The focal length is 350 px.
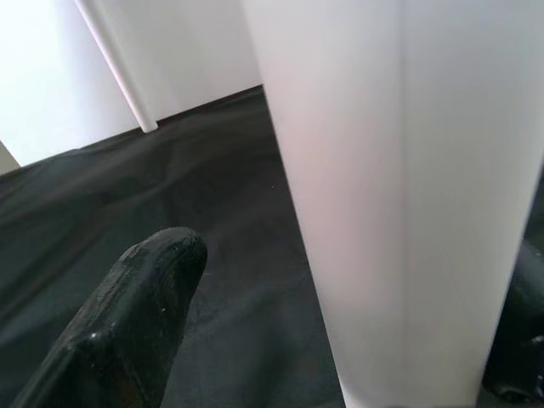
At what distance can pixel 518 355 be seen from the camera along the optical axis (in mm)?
60

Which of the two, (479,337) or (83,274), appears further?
(83,274)

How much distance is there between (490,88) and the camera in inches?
1.56

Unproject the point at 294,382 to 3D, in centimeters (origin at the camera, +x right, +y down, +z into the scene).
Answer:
(1.0, 8.2, 15.4)

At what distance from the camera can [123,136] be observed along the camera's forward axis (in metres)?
0.577

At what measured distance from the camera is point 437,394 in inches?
2.78

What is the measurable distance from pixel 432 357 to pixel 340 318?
1.8cm

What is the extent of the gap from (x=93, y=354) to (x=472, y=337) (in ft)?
0.214

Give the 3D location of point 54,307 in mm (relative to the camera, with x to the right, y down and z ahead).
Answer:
(-144, 71, 227)

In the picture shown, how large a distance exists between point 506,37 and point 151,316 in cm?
7.1

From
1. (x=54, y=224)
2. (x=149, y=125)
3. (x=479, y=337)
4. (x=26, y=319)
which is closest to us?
(x=479, y=337)

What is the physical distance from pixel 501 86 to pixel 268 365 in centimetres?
15.7

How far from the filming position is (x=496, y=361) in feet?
0.207

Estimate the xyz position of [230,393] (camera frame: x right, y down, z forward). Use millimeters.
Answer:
(-18, 87, 153)

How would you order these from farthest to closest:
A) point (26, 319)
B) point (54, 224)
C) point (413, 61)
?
point (54, 224) > point (26, 319) > point (413, 61)

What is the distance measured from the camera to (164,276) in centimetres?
7.5

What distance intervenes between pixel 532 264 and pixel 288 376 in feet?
0.412

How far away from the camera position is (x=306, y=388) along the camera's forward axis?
0.150 m

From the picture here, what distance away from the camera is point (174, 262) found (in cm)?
8.0

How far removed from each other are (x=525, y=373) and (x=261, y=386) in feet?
0.392

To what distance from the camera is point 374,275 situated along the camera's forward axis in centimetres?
5.7

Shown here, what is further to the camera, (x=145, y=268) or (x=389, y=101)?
(x=145, y=268)

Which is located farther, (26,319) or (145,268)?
(26,319)
